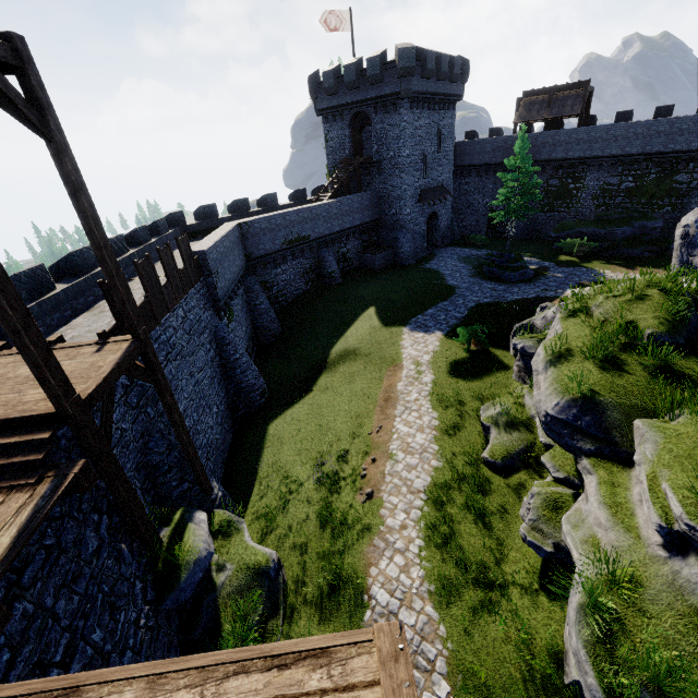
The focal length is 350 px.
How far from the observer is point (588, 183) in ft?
115

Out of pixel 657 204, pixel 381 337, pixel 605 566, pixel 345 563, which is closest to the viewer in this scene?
pixel 605 566

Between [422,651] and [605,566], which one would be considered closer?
[605,566]

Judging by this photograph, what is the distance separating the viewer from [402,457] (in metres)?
12.8

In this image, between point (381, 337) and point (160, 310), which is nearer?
point (160, 310)

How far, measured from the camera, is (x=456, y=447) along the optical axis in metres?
12.9

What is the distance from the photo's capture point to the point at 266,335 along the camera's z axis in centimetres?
2644

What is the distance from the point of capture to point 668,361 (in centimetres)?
859

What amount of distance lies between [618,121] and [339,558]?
151ft

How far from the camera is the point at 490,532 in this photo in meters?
9.99

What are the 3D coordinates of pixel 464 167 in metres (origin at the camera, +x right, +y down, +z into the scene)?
(13.66, -21.56, 41.44)

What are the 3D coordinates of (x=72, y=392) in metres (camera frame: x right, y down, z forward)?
(-5.06, 0.79, 6.39)

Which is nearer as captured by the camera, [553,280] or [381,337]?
[381,337]

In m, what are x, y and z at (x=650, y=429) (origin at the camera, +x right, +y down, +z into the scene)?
(6.09, 1.62, 7.04)

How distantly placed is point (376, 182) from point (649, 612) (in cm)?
3542

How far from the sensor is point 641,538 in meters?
6.07

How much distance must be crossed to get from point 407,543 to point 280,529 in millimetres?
4504

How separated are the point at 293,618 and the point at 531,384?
12.1 m

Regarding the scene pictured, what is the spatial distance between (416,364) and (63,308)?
1510 cm

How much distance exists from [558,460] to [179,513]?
1086 centimetres

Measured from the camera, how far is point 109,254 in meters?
8.01

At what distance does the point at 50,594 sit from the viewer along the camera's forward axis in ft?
18.0

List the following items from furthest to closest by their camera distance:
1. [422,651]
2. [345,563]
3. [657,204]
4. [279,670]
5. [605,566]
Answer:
1. [657,204]
2. [345,563]
3. [422,651]
4. [605,566]
5. [279,670]
